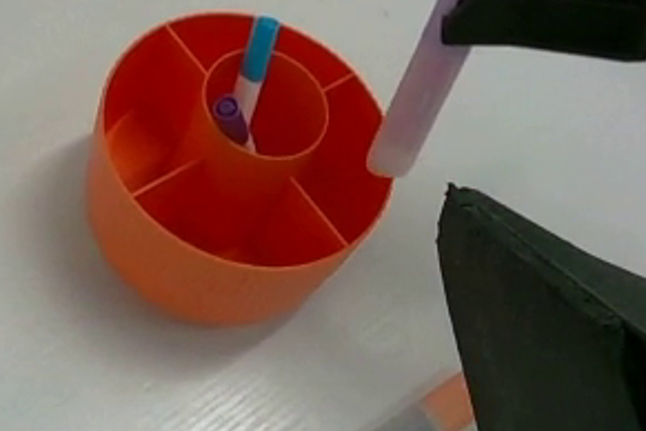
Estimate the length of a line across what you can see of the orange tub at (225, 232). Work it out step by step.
Physical size ~ 16.1 cm
Edge pixels: (126, 281), (327, 50)
Apparent size = sqrt((327 - 126)**2 + (281 - 50)**2) = 306 px
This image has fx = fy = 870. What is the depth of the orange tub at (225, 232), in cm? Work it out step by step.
Depth = focal length * physical size / apparent size = 870 * 16.1 / 306 = 45.8 cm
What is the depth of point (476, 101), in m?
0.609
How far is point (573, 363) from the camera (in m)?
0.093
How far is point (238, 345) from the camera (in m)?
0.462
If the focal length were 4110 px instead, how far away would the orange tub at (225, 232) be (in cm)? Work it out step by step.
Depth = focal length * physical size / apparent size = 4110 * 16.1 / 306 = 216.2 cm
